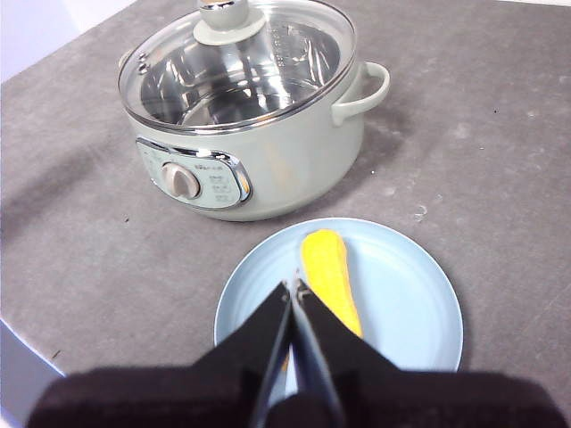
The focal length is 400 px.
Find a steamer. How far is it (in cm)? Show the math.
Position in the image: (268, 170)
Opposite edges: (150, 176), (355, 29)
Span in the image = sqrt((355 - 150)**2 + (176 - 29)**2) = 252 px
Real span ~ 24.5 cm
Distance = focal length * real span / span in the image = 400 * 24.5 / 252 = 38.9 cm
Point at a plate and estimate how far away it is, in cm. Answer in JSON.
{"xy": [401, 304], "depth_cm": 34.9}
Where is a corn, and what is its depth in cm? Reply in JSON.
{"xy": [329, 276], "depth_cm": 33.7}
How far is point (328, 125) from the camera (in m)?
0.361
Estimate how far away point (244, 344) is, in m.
0.088
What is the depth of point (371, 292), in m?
0.361
